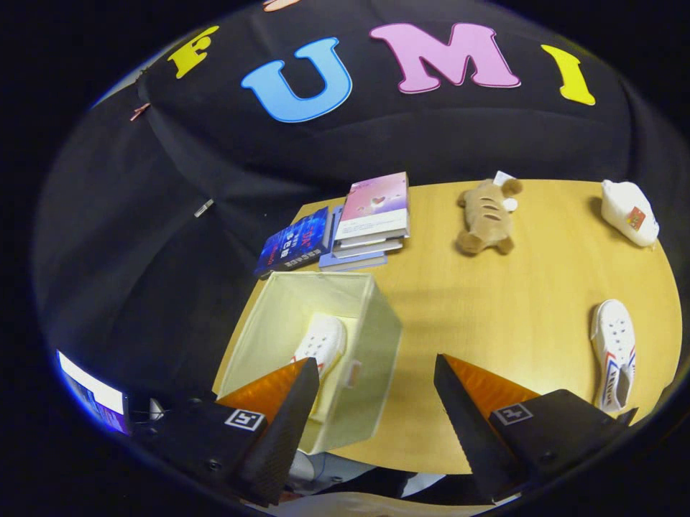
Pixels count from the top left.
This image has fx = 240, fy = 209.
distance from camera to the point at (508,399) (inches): 3
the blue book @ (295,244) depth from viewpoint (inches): 25
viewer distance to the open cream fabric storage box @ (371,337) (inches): 11
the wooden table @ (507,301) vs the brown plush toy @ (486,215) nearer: wooden table
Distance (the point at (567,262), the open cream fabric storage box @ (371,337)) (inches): 17
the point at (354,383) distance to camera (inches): 10
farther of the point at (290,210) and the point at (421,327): point at (290,210)
